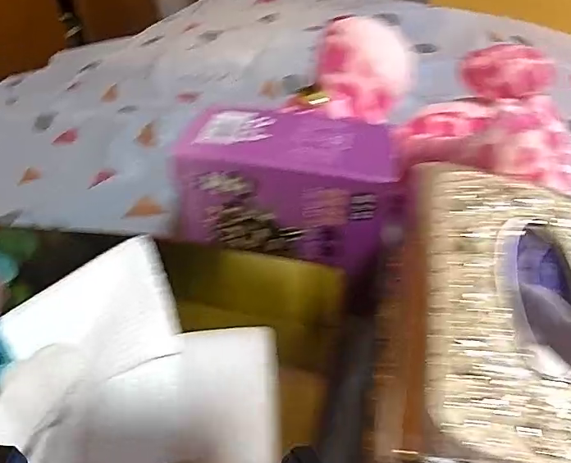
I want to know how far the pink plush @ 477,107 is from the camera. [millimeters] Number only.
336
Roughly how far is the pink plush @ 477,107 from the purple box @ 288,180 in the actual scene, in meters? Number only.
0.170
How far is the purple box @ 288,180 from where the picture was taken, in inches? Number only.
10.3
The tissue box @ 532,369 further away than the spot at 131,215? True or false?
false
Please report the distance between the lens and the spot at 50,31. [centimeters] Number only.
111.6
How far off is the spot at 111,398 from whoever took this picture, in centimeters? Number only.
22.0
